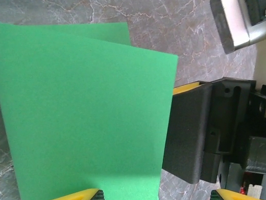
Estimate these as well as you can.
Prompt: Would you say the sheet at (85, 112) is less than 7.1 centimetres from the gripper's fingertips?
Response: yes

